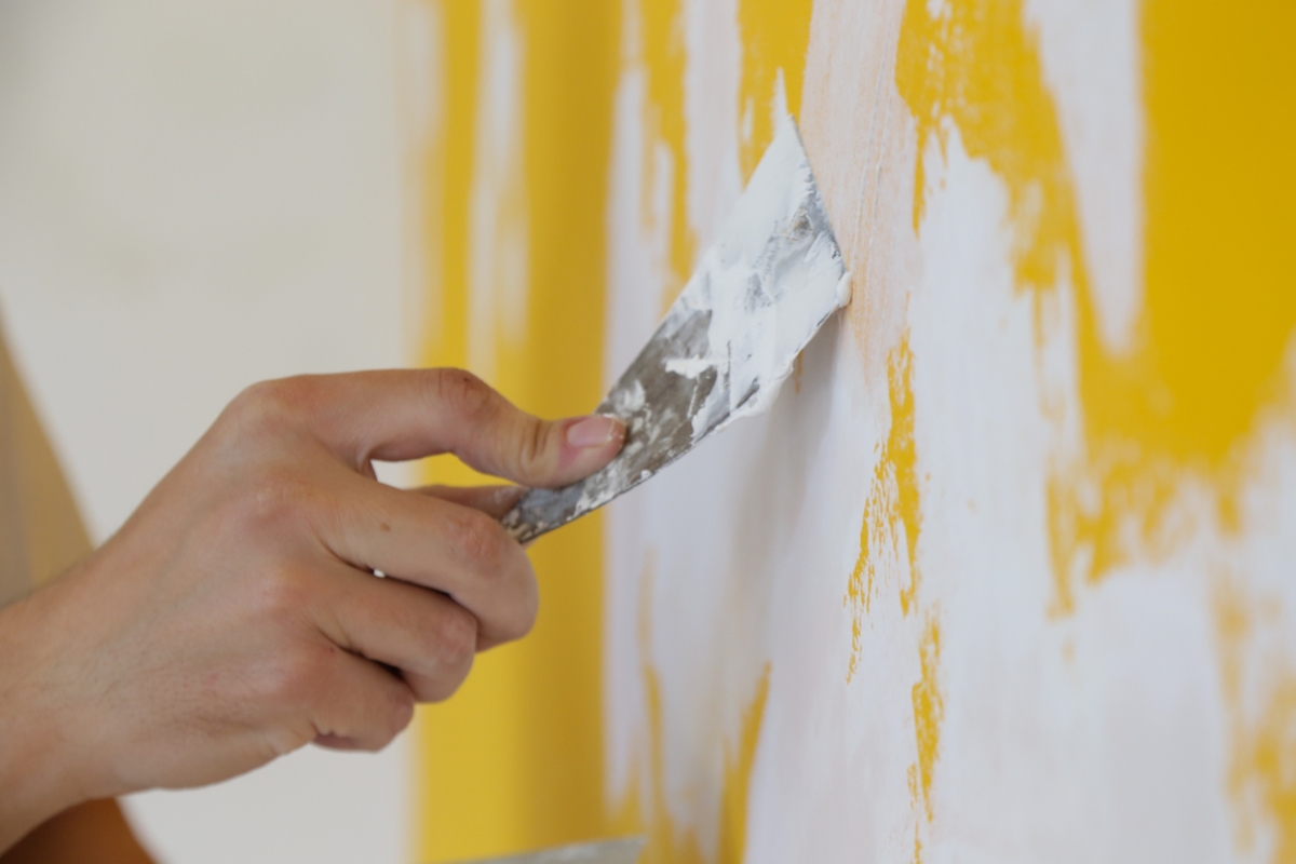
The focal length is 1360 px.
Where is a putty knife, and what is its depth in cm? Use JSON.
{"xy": [719, 337], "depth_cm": 33.2}
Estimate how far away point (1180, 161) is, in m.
0.206
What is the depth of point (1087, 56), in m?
0.219
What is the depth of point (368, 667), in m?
0.384
